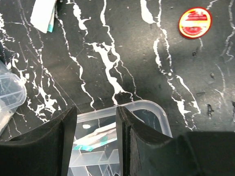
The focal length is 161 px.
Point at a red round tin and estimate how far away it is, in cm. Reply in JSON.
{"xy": [194, 22], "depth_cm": 13.7}
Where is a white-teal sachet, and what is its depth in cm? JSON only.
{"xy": [96, 140], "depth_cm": 19.5}
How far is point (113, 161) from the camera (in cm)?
18.3
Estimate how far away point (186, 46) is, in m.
0.15
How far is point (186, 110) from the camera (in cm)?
16.1
